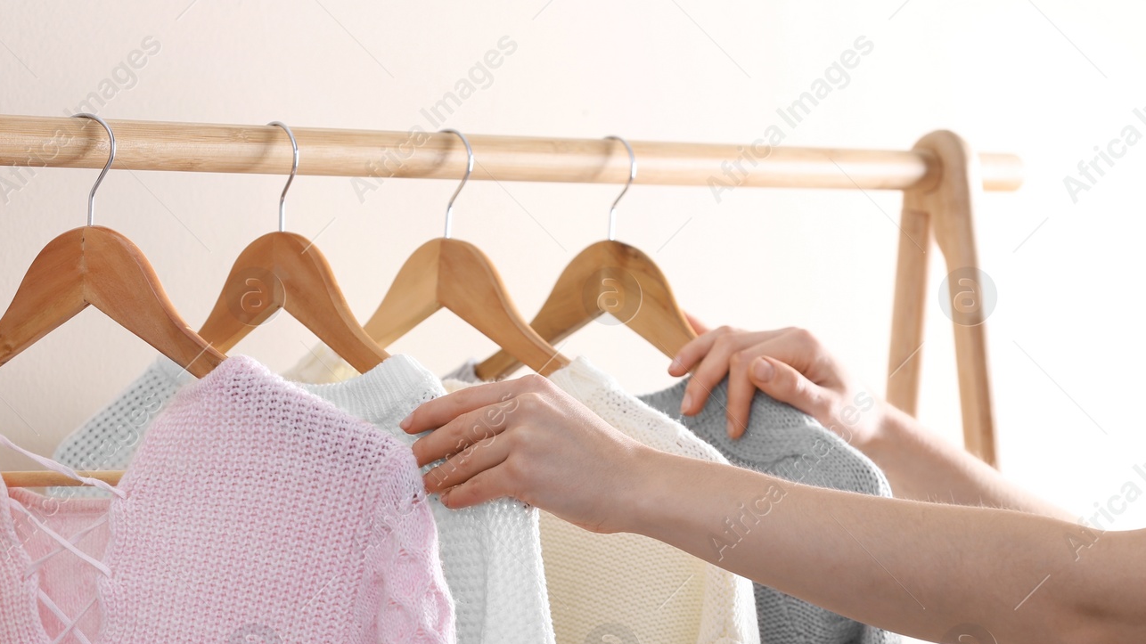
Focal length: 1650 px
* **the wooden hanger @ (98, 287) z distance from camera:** 114.3 cm.
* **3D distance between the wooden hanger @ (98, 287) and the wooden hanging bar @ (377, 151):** 25.0 cm.
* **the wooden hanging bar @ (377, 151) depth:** 125.7 cm.
